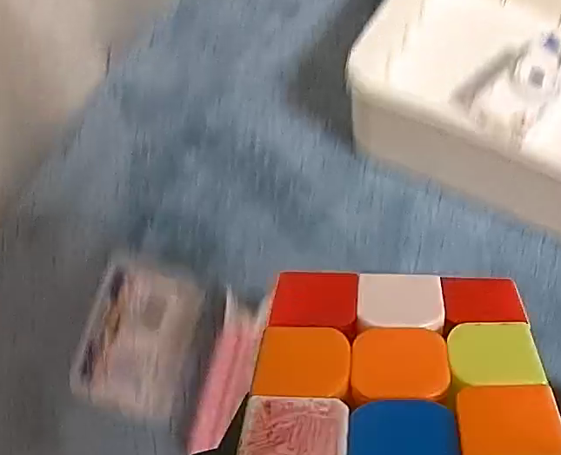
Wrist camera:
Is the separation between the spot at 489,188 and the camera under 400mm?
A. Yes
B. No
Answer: A. Yes
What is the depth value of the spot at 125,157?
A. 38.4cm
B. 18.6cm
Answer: A. 38.4cm
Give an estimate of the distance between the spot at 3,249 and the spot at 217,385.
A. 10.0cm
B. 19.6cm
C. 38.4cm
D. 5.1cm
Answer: B. 19.6cm
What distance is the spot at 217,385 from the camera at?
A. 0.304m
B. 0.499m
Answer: A. 0.304m
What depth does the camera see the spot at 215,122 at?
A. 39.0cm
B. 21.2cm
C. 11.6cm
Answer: A. 39.0cm
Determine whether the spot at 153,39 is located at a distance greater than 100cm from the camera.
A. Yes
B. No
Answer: B. No
